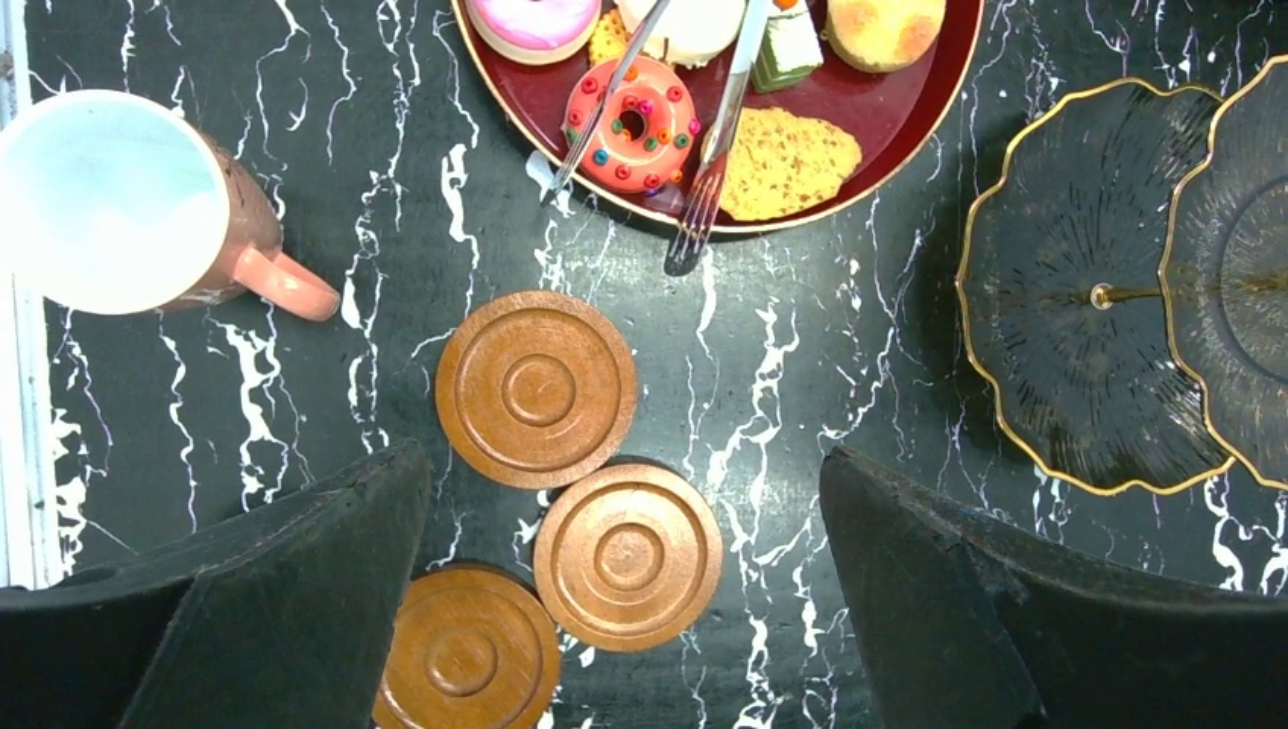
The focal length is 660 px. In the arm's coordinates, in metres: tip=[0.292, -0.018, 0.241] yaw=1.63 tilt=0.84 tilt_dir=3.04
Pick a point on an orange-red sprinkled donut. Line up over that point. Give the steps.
Orange-red sprinkled donut: at (632, 166)
Spot straight below the gripper: (556, 382)
Error right in the image ≈ 0.037 m
Error up in the image ≈ 0.113 m
Image right, in the arm's axes = (cos(yaw), sin(yaw)) = (cos(1.63), sin(1.63)) = (-0.059, 0.998)
Image up, in the arm's axes = (-sin(yaw), cos(yaw)) = (-0.998, -0.059)
Move = error right × image right + error up × image up = 0.037 × (-0.059, 0.998) + 0.113 × (-0.998, -0.059) = (-0.115, 0.030) m
New position = tip + move = (0.292, -0.018) + (-0.115, 0.030) = (0.177, 0.012) m
Length of the move = √((-0.115)² + 0.030²) = 0.119 m
Lined up to begin with (within 0.02 m)? 0.119 ≥ 0.02, so no
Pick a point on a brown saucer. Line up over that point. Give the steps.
Brown saucer: at (628, 538)
Spot straight below the gripper: (556, 382)
Error right in the image ≈ 0.041 m
Error up in the image ≈ -0.090 m
Image right, in the arm's axes = (cos(yaw), sin(yaw)) = (cos(1.63), sin(1.63)) = (-0.059, 0.998)
Image up, in the arm's axes = (-sin(yaw), cos(yaw)) = (-0.998, -0.059)
Move = error right × image right + error up × image up = 0.041 × (-0.059, 0.998) + (-0.090) × (-0.998, -0.059) = (0.087, 0.046) m
New position = tip + move = (0.292, -0.018) + (0.087, 0.046) = (0.379, 0.028) m
Length of the move = √(0.087² + 0.046²) = 0.098 m
Lined up to begin with (within 0.02 m)? 0.098 ≥ 0.02, so no
